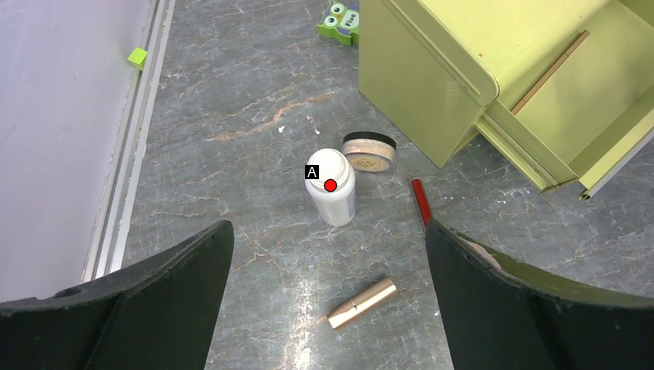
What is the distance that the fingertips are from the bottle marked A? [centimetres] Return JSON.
{"estimate_cm": 11.4}
